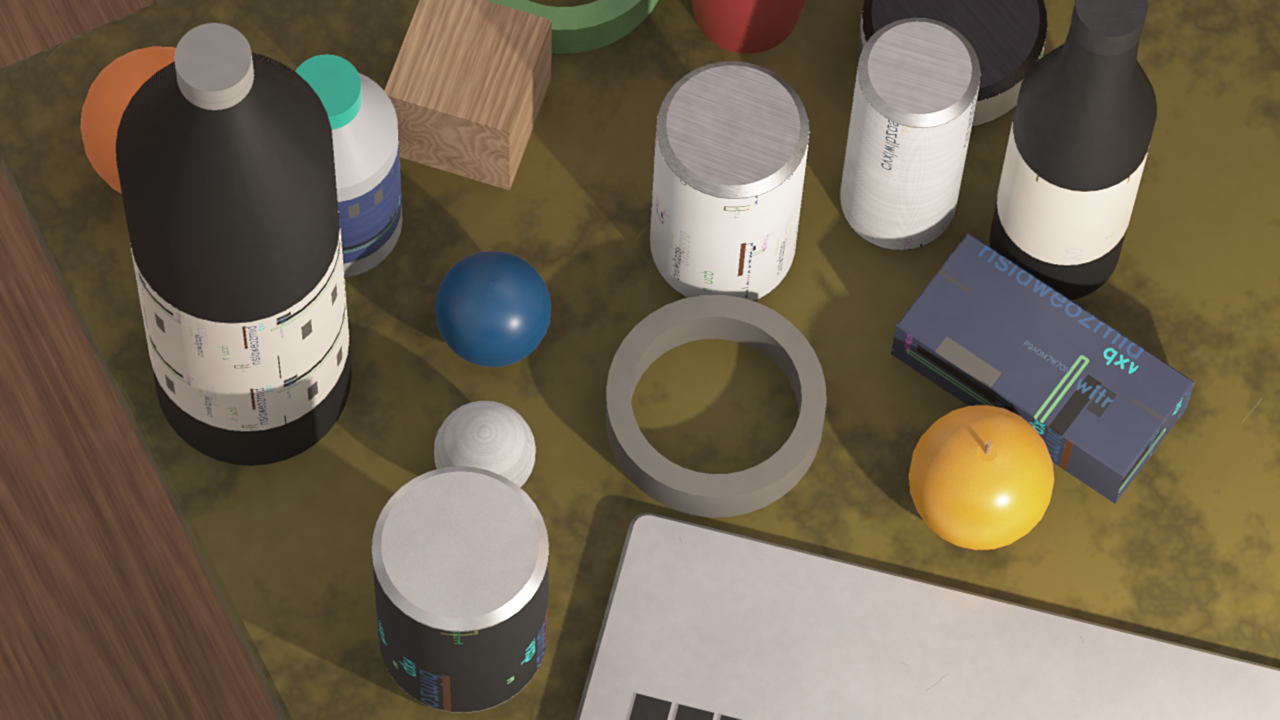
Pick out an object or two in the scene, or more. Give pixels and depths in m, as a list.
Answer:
- block (470, 87): 2.171 m
- bottle (237, 249): 1.952 m

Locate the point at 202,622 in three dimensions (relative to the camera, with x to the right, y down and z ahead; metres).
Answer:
(-0.262, 0.157, 2.910)

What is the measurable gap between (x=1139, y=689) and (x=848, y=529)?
148 millimetres

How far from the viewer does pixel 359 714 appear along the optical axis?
2.114 meters

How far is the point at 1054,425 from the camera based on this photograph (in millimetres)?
2140

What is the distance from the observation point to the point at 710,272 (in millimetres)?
2159

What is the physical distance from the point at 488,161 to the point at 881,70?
20.3cm

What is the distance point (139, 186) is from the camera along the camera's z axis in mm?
1947

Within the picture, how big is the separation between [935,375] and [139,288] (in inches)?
14.42

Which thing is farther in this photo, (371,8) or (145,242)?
(371,8)

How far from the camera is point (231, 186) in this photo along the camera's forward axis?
1.929m

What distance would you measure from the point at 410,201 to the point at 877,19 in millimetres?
229

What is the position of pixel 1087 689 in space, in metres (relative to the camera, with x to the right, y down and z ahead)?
(0.195, 0.143, 2.113)

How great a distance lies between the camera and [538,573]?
202.6 cm

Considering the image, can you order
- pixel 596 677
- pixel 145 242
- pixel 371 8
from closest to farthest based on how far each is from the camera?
pixel 145 242 < pixel 596 677 < pixel 371 8

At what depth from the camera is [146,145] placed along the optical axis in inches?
76.27

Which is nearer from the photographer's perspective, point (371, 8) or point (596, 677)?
point (596, 677)

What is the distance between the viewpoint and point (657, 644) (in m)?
2.117
